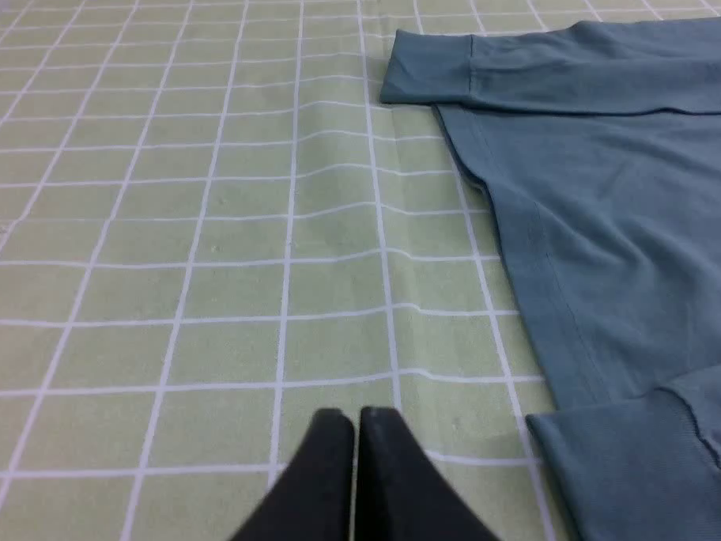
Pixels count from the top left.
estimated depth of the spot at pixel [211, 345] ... 12.1 inches.
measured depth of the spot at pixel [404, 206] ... 15.2 inches.
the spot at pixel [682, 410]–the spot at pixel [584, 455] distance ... 1.7 inches.
